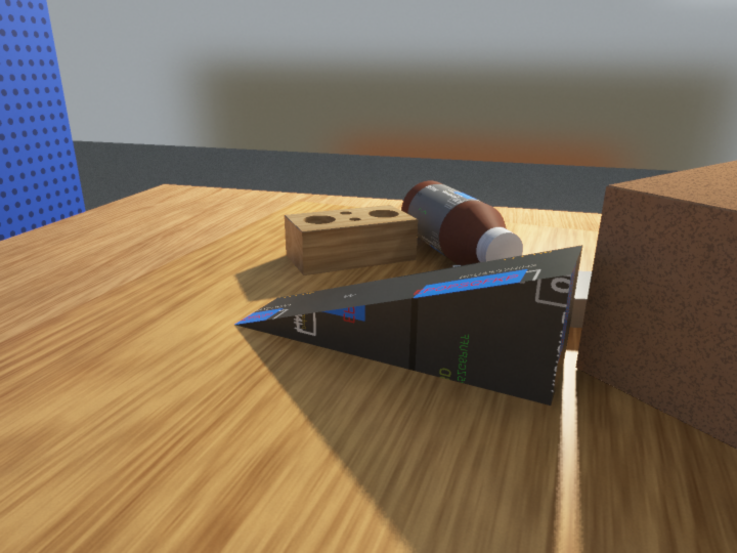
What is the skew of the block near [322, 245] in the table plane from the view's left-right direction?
About 23 deg

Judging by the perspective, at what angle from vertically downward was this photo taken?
About 68 deg

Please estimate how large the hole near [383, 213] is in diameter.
About 25 mm

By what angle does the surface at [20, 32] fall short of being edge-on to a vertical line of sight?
About 0 deg

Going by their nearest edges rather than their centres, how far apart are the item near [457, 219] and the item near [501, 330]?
About 79 mm

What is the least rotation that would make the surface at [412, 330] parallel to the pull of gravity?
About 0 deg

